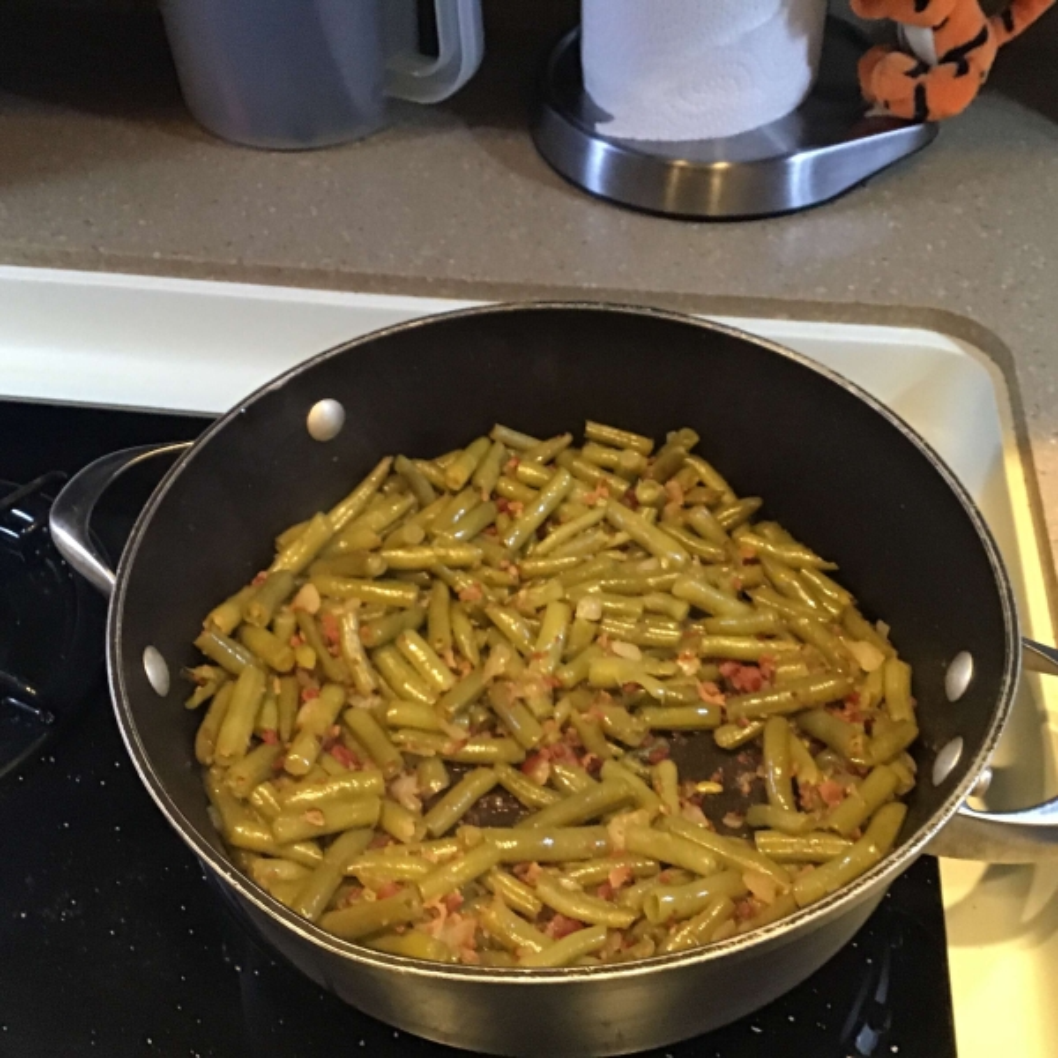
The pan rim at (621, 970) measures 11.6 inches across.
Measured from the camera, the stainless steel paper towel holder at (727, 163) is 31.0 inches away.
